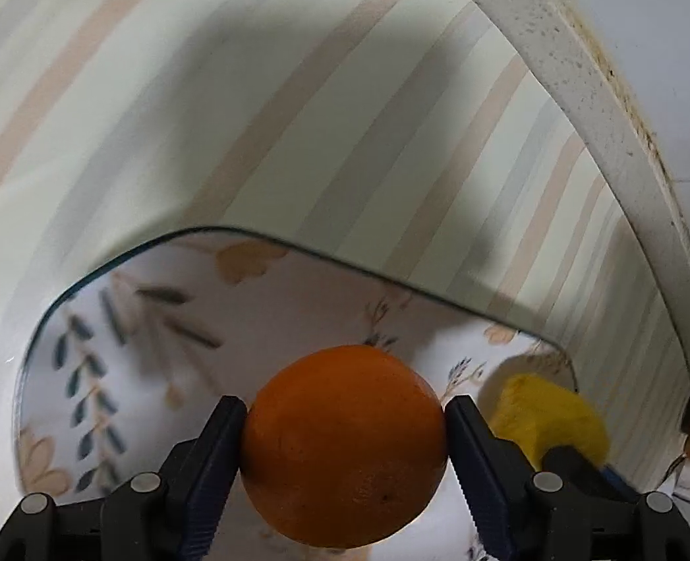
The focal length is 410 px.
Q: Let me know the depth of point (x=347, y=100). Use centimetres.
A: Depth: 15.5cm.
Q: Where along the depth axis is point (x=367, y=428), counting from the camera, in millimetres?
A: About 93mm from the camera.
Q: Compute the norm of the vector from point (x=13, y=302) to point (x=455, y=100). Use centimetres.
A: The distance is about 20.8cm.
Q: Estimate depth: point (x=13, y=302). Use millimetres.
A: Around 110mm.
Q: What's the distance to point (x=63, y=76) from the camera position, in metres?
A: Estimated at 0.108m.
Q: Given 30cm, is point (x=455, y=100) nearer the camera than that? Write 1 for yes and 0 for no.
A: 1
